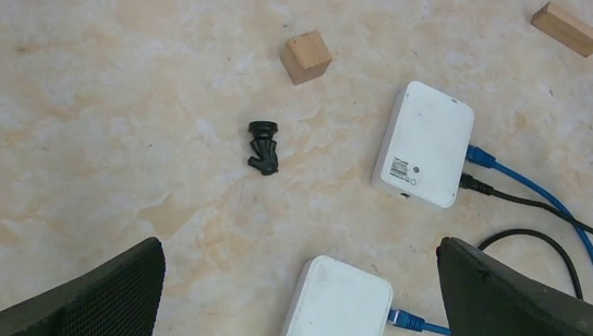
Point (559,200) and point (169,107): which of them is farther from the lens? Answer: The more distant is point (559,200).
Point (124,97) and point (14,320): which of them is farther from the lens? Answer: The more distant is point (124,97).
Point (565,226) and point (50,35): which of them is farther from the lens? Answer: The more distant is point (565,226).
